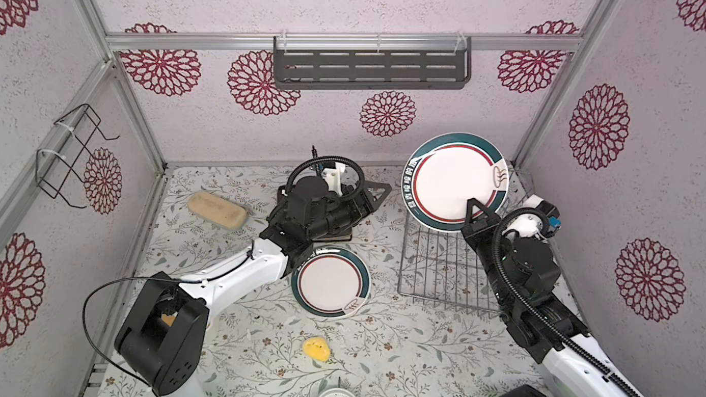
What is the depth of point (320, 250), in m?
1.004
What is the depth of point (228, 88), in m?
1.058
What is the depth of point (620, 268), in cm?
87.8
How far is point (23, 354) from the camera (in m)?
0.714
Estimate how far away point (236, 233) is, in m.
1.062
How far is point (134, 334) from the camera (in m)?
0.477
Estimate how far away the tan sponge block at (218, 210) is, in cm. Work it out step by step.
Physical size ~ 18.8 cm
Endpoints: (187, 199), (248, 220)
Size in pixels = sqrt((248 - 187)**2 + (220 - 199)**2) = 65 px
Focal length ~ 380 px
Depth = focal length * physical size / size in pixels = 380 * 18.8 / 65 = 109.9 cm
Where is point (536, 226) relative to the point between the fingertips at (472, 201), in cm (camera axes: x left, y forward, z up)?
-6.7, -9.9, -4.2
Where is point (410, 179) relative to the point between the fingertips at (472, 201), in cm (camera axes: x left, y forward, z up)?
10.8, 5.2, 4.4
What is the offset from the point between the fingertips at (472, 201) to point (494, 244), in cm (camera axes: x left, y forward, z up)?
3.6, -17.4, -6.3
